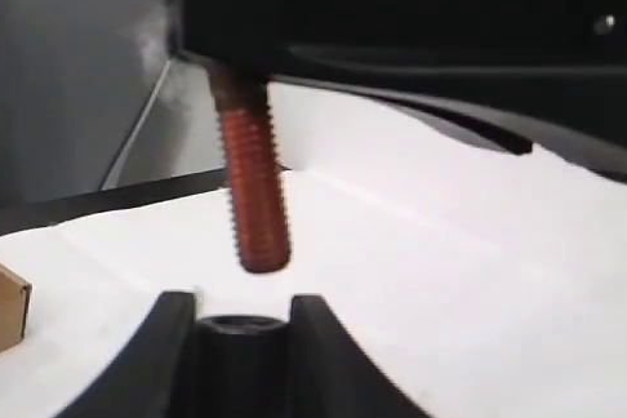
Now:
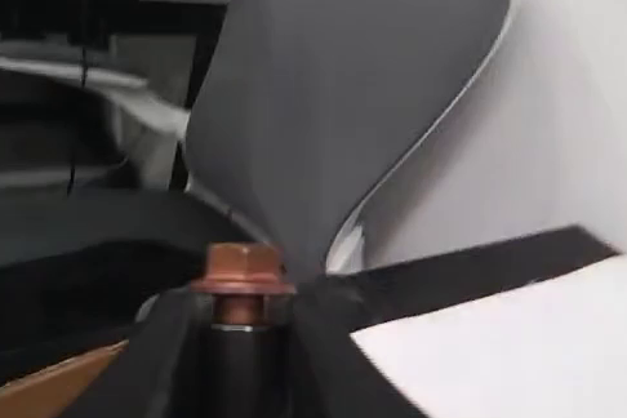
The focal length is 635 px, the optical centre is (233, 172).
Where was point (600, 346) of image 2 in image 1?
hidden
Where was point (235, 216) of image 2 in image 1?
hidden
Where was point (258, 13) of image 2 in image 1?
[11, 37]
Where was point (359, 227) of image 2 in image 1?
hidden
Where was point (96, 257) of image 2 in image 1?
out of view
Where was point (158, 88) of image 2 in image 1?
out of view
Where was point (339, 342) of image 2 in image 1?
on the gripper
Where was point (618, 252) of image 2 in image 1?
[294, 163]
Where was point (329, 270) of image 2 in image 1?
hidden
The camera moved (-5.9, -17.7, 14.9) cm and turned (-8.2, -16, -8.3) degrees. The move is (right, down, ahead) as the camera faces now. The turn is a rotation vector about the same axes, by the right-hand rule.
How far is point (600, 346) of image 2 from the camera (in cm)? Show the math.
Match in image 1: hidden, so can't triangulate
Estimated depth ~ 49.2 cm
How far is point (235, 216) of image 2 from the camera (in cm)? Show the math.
Match in image 1: hidden, so can't triangulate
Estimated depth ~ 104.3 cm
